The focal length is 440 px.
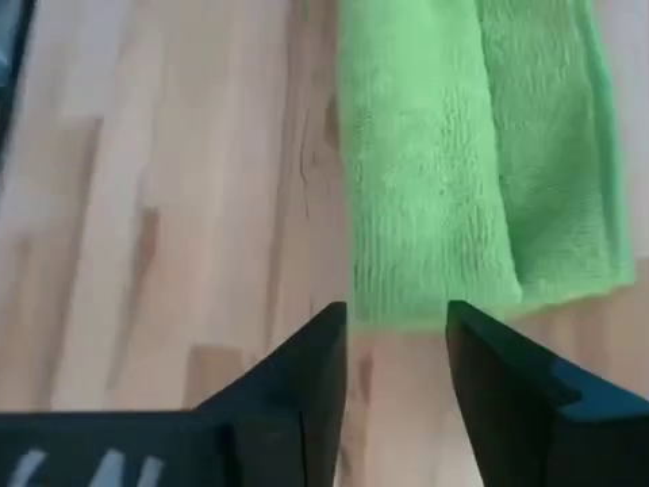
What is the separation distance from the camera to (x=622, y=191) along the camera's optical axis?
0.412ft

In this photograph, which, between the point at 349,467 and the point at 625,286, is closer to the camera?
the point at 625,286

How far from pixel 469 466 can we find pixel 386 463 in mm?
29

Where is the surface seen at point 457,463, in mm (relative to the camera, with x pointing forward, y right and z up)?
(138, 43, -71)

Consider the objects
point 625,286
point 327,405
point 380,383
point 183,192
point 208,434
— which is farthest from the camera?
point 183,192

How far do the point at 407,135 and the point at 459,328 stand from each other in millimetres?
69

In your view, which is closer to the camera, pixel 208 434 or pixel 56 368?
pixel 208 434

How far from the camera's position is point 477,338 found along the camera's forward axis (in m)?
0.081

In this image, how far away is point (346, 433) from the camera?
0.521 feet

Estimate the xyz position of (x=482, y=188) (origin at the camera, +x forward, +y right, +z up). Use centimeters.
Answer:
(13.5, 4.9, 1.7)

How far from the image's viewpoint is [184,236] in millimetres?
217

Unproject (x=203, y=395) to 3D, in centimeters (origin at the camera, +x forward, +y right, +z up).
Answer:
(19.5, -5.2, -6.6)

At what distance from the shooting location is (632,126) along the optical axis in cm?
12.9

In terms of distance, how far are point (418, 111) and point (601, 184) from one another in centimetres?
6.0

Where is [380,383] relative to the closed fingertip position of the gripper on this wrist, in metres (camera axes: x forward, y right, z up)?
(0.048, 0.002, -0.031)

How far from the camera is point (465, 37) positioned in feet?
0.488

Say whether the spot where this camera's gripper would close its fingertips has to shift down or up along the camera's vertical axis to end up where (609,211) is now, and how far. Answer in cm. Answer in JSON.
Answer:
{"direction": "up", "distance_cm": 2.9}

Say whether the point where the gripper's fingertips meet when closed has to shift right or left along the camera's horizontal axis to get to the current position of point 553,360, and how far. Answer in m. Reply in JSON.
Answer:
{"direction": "right", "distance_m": 0.020}

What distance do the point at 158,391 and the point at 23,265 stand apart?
0.464ft

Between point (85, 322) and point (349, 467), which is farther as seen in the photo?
point (85, 322)

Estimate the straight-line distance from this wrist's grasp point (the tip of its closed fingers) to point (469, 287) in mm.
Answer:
32

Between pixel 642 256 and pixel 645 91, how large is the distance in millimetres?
52

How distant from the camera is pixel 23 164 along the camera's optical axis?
11.93 inches

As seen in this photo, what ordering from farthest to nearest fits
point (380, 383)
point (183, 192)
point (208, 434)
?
point (183, 192) → point (380, 383) → point (208, 434)

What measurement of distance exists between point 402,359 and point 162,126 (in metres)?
0.176

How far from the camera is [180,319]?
0.209 m

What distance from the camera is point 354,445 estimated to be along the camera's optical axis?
0.512ft
